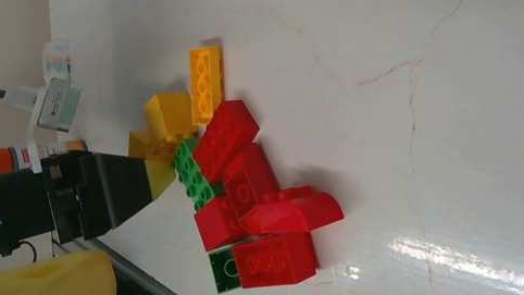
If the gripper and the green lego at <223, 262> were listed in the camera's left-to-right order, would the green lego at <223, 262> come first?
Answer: Yes
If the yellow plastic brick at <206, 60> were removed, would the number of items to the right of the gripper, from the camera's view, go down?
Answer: No
